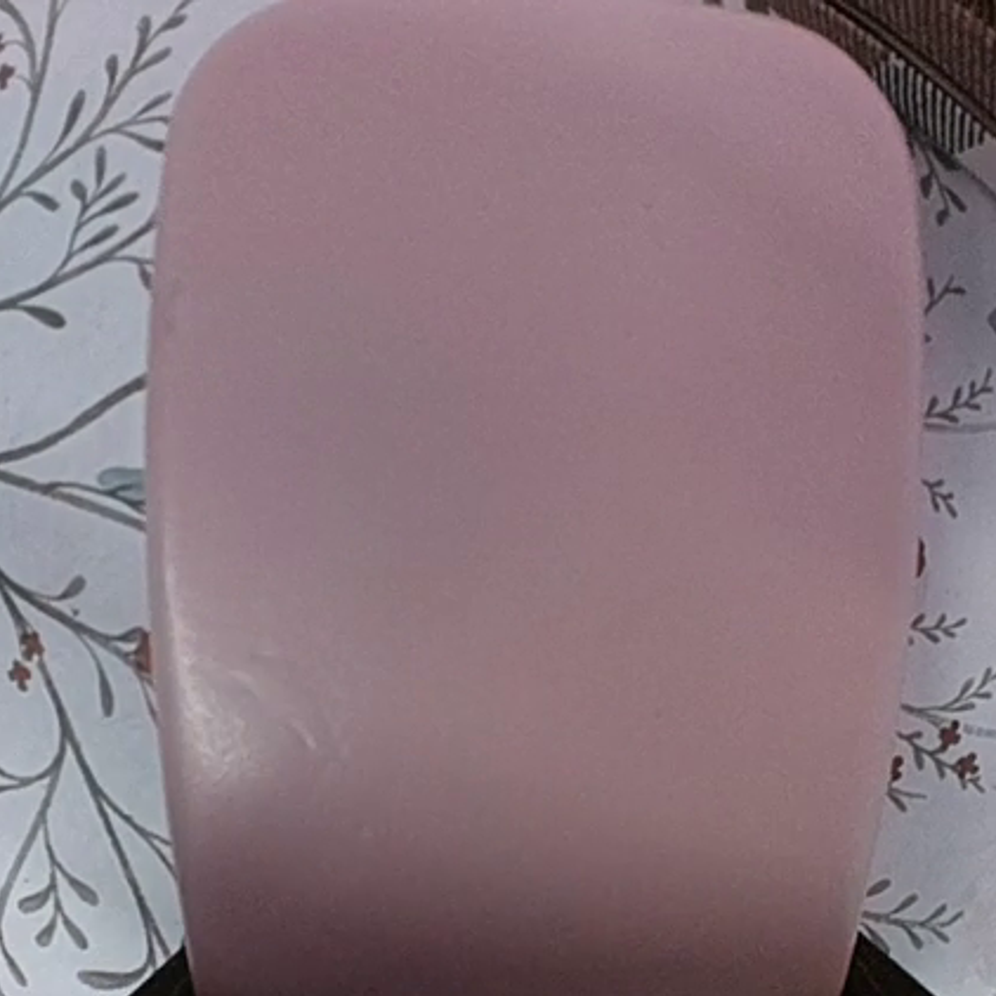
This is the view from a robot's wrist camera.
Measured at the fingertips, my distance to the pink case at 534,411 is 7 centimetres.
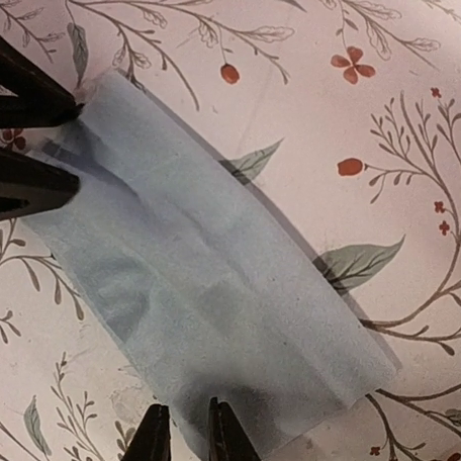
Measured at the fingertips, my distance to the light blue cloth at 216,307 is 3 centimetres.
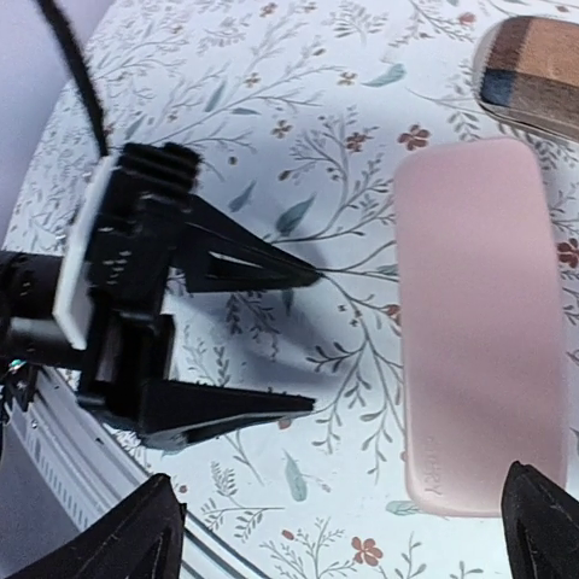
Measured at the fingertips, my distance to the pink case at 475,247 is 11 centimetres.
